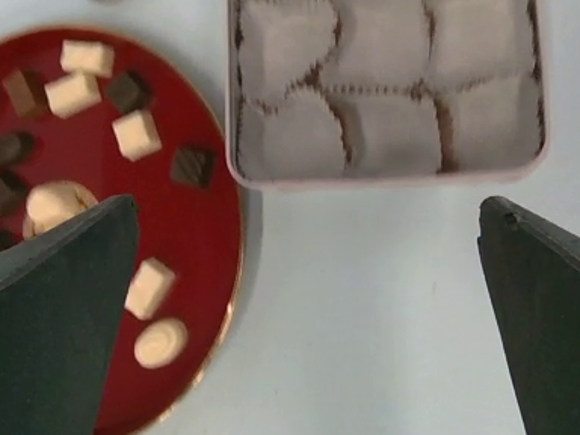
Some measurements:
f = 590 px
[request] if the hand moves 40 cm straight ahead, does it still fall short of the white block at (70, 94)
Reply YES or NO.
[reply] NO
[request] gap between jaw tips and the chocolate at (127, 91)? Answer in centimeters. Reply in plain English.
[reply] Right now, the chocolate at (127, 91) is 30 cm from the gripper tips.
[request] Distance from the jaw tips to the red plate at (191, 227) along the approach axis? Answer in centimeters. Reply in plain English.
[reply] Along the tool axis, the red plate at (191, 227) sits beyond the tool tip by 13 cm.
